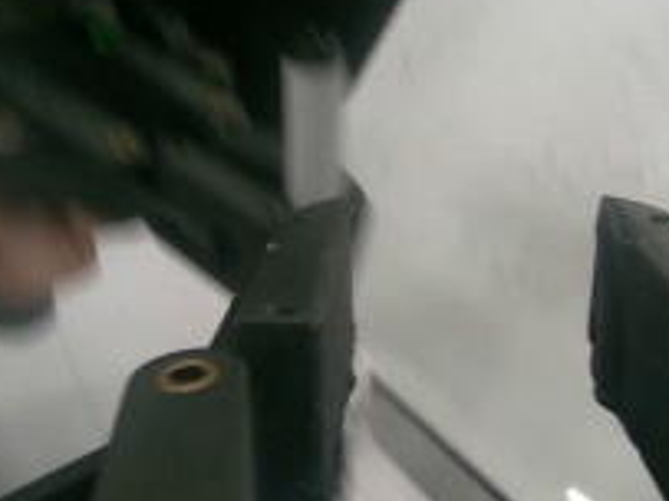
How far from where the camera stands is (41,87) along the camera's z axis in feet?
0.582

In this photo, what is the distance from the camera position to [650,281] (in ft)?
0.267

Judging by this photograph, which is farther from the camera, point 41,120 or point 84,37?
point 84,37

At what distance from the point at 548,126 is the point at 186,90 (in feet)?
0.499

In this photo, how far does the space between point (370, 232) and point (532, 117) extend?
0.096 meters

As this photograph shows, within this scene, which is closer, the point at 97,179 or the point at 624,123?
the point at 97,179

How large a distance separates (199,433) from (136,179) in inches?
5.06

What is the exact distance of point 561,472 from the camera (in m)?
0.227

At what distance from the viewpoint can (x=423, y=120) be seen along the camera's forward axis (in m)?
0.339

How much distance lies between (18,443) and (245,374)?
0.358m

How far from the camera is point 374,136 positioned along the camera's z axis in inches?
14.38

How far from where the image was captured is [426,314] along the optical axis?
295 millimetres

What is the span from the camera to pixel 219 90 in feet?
0.642

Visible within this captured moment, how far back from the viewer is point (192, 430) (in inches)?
2.49

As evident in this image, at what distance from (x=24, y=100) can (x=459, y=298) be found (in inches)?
6.86

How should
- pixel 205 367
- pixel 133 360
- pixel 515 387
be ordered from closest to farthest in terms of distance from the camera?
pixel 205 367
pixel 515 387
pixel 133 360

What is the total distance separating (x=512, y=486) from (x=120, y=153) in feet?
0.536

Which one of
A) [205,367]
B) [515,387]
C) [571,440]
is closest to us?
[205,367]

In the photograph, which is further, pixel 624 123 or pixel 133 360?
pixel 133 360

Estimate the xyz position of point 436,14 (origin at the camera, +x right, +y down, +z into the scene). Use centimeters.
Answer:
(5.3, -12.2, 36.1)

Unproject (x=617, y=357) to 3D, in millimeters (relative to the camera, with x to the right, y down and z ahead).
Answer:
(37, 14, 92)

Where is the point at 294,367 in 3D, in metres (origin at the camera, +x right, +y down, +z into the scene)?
(-0.004, 0.012, 0.075)

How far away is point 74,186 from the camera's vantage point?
181mm
